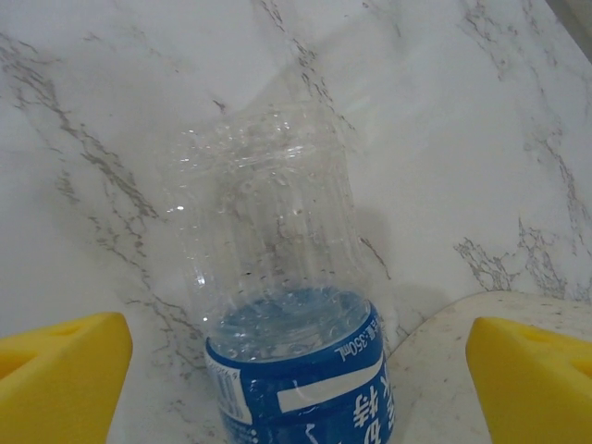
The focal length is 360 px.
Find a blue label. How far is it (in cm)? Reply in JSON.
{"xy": [329, 395], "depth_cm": 10.6}
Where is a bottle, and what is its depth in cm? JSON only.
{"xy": [257, 184], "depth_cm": 16.0}
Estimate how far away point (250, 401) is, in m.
0.108
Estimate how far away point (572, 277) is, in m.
0.255
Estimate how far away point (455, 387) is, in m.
0.153
